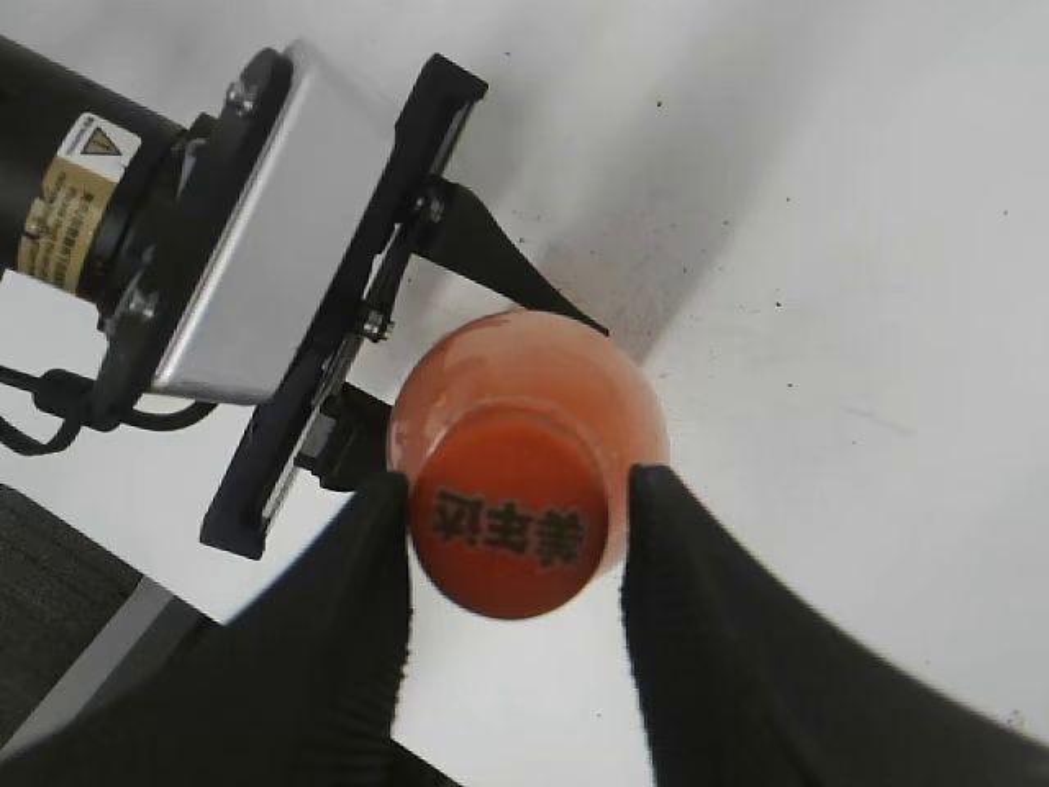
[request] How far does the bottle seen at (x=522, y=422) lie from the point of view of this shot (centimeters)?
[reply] Roughly 11.8 centimeters.
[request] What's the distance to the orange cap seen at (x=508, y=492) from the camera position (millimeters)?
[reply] Maybe 115 millimeters.
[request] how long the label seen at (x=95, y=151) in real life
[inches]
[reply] Roughly 1.8 inches at its longest.
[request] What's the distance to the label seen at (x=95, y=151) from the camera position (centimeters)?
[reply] Close to 20.2 centimeters.
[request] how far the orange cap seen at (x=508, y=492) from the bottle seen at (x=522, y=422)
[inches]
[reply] roughly 0.4 inches
